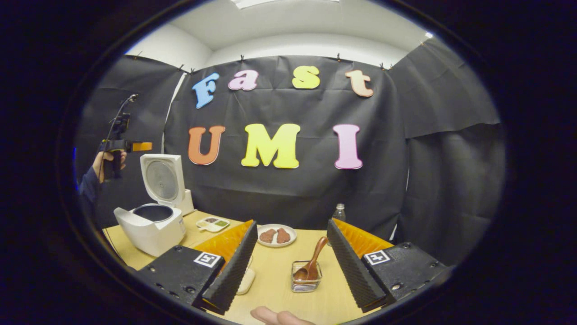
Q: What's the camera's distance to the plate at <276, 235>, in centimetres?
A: About 64 cm.
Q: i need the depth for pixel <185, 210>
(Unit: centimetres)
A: About 70 cm.
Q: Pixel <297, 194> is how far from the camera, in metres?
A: About 0.85 m.
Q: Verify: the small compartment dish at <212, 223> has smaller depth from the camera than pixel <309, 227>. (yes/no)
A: Yes.
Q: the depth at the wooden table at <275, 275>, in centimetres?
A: About 35 cm.
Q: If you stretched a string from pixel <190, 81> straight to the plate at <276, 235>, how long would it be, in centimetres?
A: About 149 cm.
